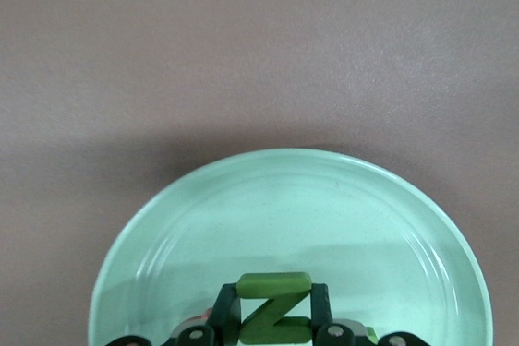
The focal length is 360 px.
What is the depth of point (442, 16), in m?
0.175
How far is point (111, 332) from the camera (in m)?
0.179
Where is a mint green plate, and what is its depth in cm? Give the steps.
Position in the image: (329, 215)
Edge pixels: (114, 243), (480, 271)
Apparent span = sqrt((480 - 114)^2 + (271 - 243)^2) = 367 px
True span ≈ 17.2 cm
Depth = focal length * true span / apparent span = 360 * 17.2 / 367 = 16.9 cm
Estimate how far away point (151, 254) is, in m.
0.180
